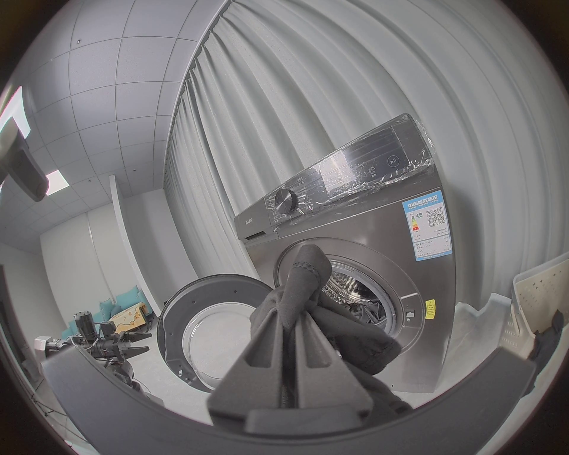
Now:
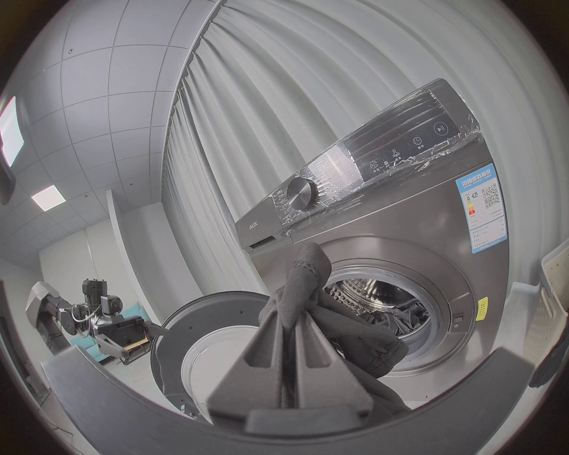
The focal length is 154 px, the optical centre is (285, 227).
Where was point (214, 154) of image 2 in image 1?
[218, 148]
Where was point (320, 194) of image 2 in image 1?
[299, 203]
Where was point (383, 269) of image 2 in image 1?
[349, 266]
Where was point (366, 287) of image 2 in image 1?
[348, 282]
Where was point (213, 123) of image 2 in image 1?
[218, 119]
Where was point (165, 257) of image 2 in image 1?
[165, 243]
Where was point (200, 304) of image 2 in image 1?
[197, 285]
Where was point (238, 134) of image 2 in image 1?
[241, 132]
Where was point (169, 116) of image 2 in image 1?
[175, 106]
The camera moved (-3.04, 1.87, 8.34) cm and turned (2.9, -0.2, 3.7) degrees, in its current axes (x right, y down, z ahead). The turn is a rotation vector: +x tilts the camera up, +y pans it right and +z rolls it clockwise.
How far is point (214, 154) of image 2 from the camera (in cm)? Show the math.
Same point in image 1: (218, 148)
Lens distortion: too large to triangulate
Estimated depth ≈ 113.8 cm
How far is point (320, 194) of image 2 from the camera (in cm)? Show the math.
Same point in image 1: (299, 203)
Lens distortion: small
Without the rotation = (299, 203) rotated by (-2.9, 0.2, -3.7) degrees = (298, 210)
Disparity in x = 298 - 320 = -22 px
Pixels from centre = 298 - 285 = 13 px
Depth = (focal length · move right - pixels from centre · move ahead) / disparity = (154 · (-3.04) - 13 · 8.34) / (-22) = (-468.16 - 108.42) / (-22) = -576.58 / (-22) = 26.2 cm
